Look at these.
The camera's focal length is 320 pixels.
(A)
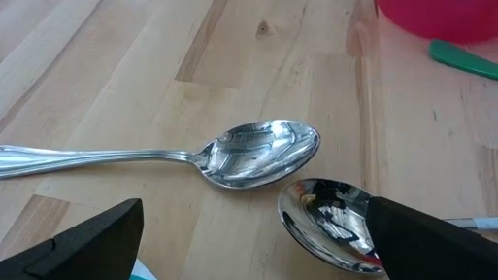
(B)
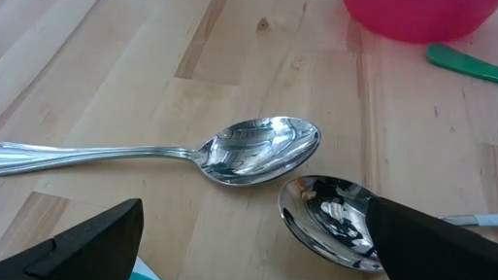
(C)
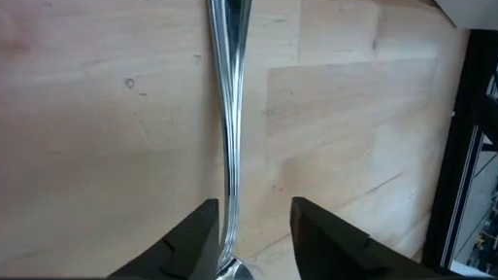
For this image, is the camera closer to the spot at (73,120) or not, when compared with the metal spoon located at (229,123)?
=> Yes
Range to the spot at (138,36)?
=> Roughly 0.090m
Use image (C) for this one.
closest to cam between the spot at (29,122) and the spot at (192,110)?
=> The spot at (29,122)
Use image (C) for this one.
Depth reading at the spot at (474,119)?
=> Roughly 0.342m
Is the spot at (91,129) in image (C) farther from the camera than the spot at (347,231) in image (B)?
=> No
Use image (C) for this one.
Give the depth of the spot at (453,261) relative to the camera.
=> Roughly 0.403m
